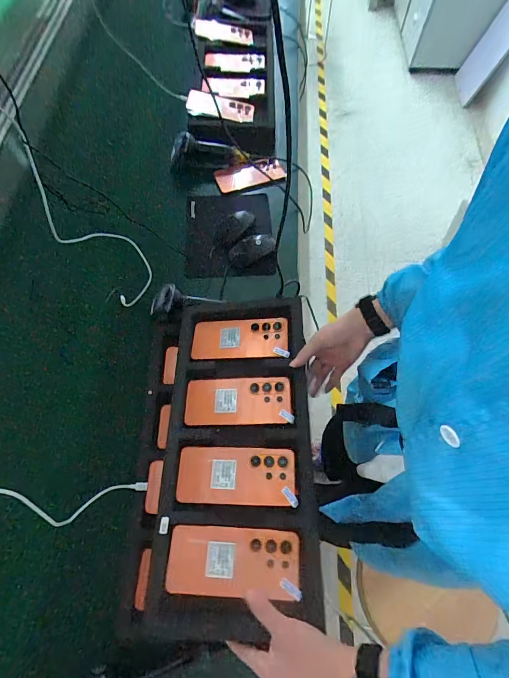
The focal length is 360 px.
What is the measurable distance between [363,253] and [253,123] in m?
0.890

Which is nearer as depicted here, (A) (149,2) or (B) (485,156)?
(A) (149,2)

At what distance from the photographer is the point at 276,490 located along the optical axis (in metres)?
0.511

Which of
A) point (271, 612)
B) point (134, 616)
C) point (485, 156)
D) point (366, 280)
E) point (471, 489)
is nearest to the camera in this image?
point (471, 489)

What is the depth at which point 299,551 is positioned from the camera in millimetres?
476

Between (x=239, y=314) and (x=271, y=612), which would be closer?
(x=271, y=612)

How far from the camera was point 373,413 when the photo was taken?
0.527 metres

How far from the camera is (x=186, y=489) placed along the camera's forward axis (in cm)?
51.1

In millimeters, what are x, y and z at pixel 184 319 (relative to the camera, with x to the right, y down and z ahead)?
(-133, -37, 688)

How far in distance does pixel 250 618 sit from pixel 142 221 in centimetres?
68.4

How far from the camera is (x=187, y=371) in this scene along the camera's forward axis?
607 mm

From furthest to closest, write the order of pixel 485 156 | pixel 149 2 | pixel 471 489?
pixel 485 156 → pixel 149 2 → pixel 471 489

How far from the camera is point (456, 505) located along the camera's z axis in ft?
0.987

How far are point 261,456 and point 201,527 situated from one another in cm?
12.3

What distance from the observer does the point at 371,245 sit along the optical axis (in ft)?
5.672

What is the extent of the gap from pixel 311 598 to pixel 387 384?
28.9cm

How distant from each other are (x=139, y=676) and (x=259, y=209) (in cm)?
83.4

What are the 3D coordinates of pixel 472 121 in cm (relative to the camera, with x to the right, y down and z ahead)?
(123.1, -123.1, 203.1)

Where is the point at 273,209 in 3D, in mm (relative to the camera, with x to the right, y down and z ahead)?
(44, -301, 833)

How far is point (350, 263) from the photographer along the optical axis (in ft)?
5.202

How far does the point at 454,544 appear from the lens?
300 mm

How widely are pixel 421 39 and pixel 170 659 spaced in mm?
2951

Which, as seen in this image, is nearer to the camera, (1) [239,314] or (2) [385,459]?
(2) [385,459]
